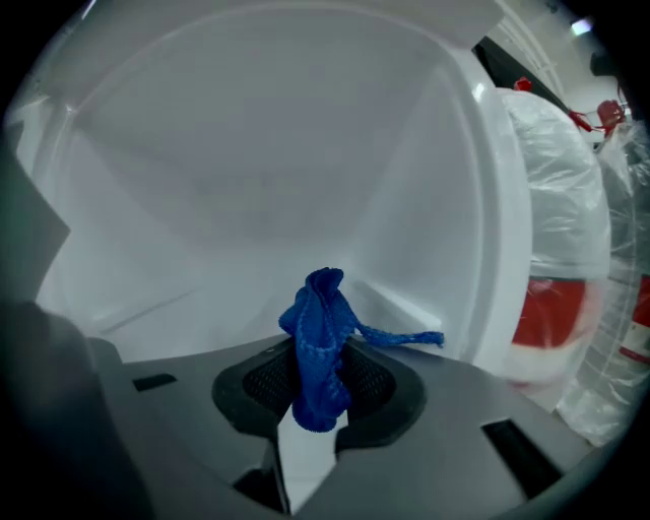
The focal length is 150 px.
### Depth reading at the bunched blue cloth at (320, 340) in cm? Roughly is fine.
Around 9 cm

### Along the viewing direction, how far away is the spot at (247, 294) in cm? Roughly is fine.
Around 19 cm

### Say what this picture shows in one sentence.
A gripper with dark textured finger pads is holding a small bunched blue fabric item over a smooth white bin or tub.

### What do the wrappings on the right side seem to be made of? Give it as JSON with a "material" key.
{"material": "clear plastic"}

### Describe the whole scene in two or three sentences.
A grey gripper at the bottom of the view holds a blue, gathered piece of fabric with a thin strip sticking out to the right. Behind it is the inside of a plain white container that looks empty. To the right, outside the container, there are objects wrapped in clear plastic with red and white parts.

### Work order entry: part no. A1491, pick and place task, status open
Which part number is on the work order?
The part number is A1491.

